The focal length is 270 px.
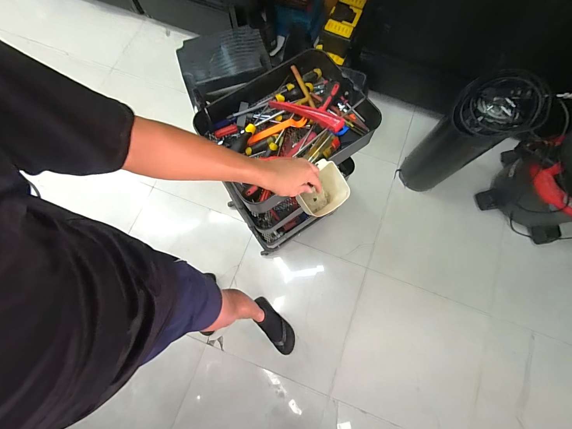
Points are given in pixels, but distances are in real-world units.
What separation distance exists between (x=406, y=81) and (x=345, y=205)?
717 millimetres

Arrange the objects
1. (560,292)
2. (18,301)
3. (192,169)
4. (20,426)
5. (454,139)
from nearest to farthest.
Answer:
1. (18,301)
2. (20,426)
3. (192,169)
4. (454,139)
5. (560,292)

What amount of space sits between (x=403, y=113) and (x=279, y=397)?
5.332 feet

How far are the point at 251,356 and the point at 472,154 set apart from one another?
1.288 meters

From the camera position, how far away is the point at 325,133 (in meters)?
0.691

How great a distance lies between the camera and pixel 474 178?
145.3 centimetres

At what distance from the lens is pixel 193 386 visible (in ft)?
4.011

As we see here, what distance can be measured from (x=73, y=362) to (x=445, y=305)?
1461 mm

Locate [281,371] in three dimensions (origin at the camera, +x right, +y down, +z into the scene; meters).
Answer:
(-0.020, 0.719, 1.237)

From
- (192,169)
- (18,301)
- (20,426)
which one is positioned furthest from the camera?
(192,169)

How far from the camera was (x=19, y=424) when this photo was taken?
21.9cm

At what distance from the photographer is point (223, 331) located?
127.9 cm

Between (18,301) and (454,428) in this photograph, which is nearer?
(18,301)

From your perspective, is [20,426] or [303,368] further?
[303,368]

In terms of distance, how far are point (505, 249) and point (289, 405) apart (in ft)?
4.335

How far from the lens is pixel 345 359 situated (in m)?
1.205

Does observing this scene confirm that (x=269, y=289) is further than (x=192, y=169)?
Yes

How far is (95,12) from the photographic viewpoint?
183.8 cm

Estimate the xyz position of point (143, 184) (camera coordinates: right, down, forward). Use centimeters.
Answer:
(-76.4, -16.1, 144.4)

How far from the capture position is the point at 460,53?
117.4 centimetres

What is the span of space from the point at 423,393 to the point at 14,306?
59.20 inches

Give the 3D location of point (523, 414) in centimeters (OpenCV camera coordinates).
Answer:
(109.6, 92.2, 124.7)

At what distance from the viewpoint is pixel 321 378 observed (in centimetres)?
122.4
